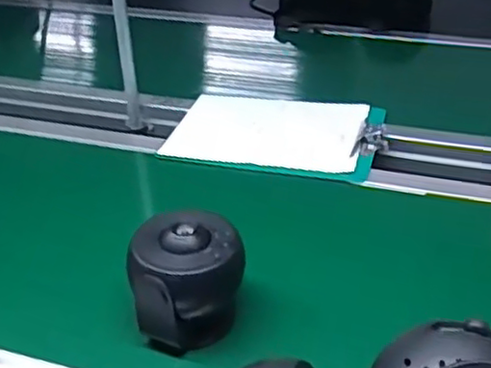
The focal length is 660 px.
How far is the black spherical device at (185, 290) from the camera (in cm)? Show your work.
Edges: (181, 210), (181, 354)
Physical size ≈ 15.0 cm
Apparent size = 354 − 210 = 144 px
Distance = focal length × physical size ÷ apparent size = 660 × 15.0 ÷ 144 = 68.8 cm
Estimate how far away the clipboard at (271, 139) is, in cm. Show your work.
Edges: (173, 128), (375, 155)
Physical size ≈ 33.3 cm
Apparent size = √((375 − 173)² + (155 − 128)²) = 204 px
Distance = focal length × physical size ÷ apparent size = 660 × 33.3 ÷ 204 = 107.7 cm
